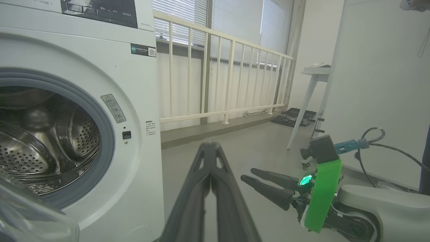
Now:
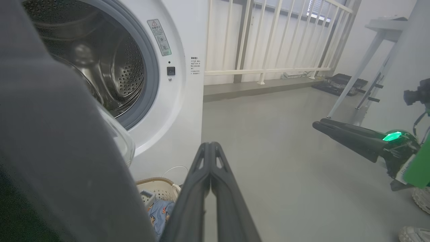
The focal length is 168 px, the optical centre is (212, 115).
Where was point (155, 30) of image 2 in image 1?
[108, 103]
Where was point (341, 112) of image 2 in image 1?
[298, 143]
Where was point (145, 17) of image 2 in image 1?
[98, 94]
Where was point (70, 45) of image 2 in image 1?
[23, 112]
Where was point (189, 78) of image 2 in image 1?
[145, 139]
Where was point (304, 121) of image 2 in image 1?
[267, 156]
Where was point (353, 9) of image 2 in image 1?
[293, 56]
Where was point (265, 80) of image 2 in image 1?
[229, 119]
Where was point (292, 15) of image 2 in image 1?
[244, 64]
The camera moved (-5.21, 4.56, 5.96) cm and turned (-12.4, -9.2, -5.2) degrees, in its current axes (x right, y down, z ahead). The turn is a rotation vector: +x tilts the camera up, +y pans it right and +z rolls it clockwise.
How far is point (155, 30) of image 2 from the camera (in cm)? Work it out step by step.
Same point in image 1: (108, 103)
Lens distortion: small
Corrected for the turn = (108, 103) rotated by (12.4, 9.2, 5.2) degrees = (142, 60)
Parallax in y = 60 - 30 = 30 px
Pixels from centre = 60 - 115 = -55 px
Depth = (focal length * move down - pixels from centre * move ahead) / parallax = (168 * 4.56 - (-55) * 5.96) / 30 = (766.08 - (-327.8)) / 30 = 1093.88 / 30 = 36.5 cm
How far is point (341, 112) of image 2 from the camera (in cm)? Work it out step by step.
Same point in image 1: (298, 143)
Lens distortion: small
Corrected for the turn = (298, 143) rotated by (12.4, 9.2, 5.2) degrees = (332, 117)
Parallax in x = 332 - 341 = -9 px, too small to triangulate
Depth by eye: about 138.7 cm
